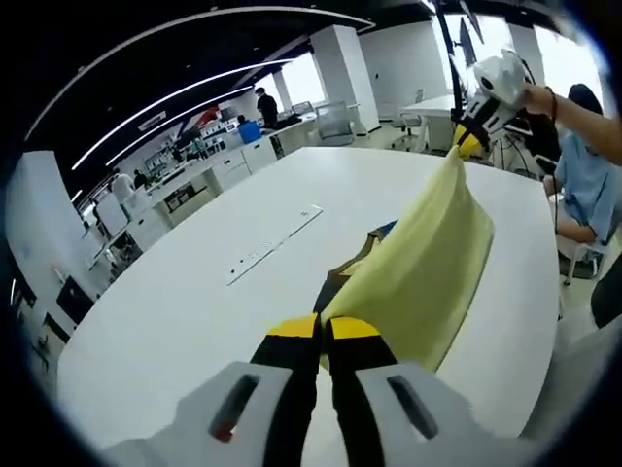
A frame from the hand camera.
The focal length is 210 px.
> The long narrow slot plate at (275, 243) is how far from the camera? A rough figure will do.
18 inches.
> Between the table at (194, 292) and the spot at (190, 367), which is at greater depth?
The table at (194, 292).
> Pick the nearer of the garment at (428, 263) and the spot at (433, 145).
The garment at (428, 263).
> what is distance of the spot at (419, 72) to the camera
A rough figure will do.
125 inches.
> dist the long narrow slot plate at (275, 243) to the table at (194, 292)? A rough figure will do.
9 inches.
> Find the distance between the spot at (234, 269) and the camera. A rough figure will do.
17 inches.
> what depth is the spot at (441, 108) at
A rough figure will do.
59 inches.
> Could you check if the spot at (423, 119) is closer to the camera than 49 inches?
No.
